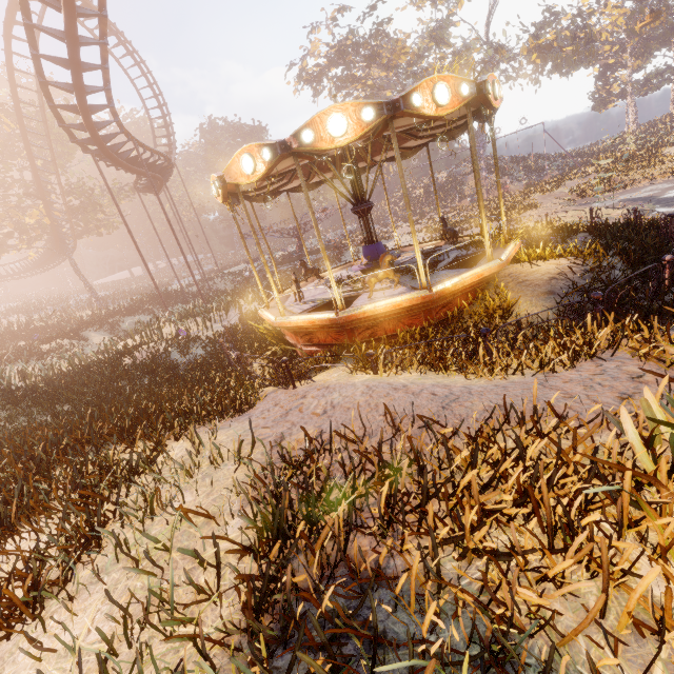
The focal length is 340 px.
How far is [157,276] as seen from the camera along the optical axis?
64.1 m

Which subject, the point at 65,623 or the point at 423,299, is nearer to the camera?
the point at 65,623

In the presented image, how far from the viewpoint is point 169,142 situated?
1319 inches

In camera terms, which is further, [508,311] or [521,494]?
[508,311]

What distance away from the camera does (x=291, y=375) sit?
7227mm

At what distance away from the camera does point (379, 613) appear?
2.01m

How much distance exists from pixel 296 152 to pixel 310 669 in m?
7.35

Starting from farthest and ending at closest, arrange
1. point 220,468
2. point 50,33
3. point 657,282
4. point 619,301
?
1. point 50,33
2. point 657,282
3. point 619,301
4. point 220,468

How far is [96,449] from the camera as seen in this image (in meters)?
5.02

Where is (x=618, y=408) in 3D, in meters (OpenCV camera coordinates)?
(2.96, 0.75, 3.54)

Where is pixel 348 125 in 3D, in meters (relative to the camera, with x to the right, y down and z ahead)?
(0.20, -3.80, 6.06)

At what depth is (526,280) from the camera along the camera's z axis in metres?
7.73

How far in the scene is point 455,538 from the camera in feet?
7.16

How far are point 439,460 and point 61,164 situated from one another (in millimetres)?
41159

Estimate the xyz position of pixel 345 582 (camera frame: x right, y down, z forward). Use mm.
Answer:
(60, 1636, 2242)

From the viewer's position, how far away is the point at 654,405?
2605mm

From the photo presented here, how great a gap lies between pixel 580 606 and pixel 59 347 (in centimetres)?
2547

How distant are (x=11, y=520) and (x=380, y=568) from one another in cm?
404

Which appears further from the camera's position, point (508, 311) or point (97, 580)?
point (508, 311)

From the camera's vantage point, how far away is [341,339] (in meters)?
8.26

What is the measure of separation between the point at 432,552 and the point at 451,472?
80 centimetres

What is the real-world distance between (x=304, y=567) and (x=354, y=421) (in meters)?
2.27

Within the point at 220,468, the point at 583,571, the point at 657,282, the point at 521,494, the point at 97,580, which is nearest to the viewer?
the point at 583,571
